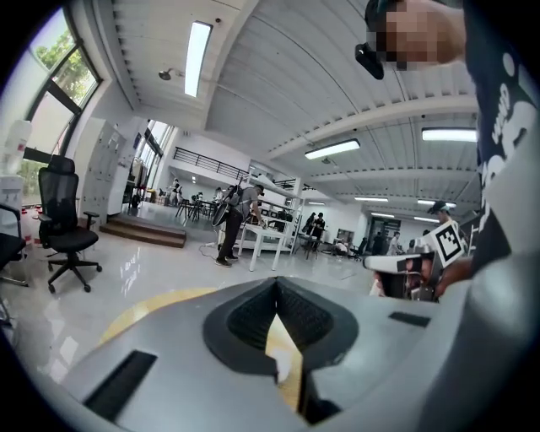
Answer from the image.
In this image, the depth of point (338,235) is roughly 17 ft.
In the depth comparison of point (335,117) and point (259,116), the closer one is point (335,117).
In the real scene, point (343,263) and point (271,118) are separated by 16 ft, point to point.
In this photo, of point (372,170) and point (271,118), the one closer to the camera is point (271,118).
